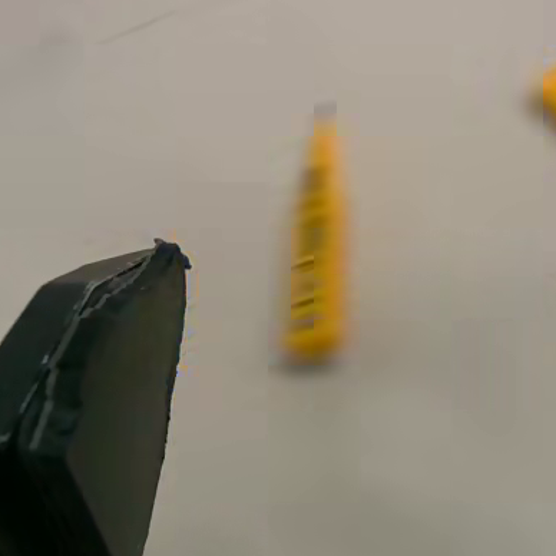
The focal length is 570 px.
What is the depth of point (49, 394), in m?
0.058
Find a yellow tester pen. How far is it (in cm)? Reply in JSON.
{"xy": [313, 336], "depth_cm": 16.5}
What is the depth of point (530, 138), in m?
0.227
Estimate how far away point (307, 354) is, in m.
0.177
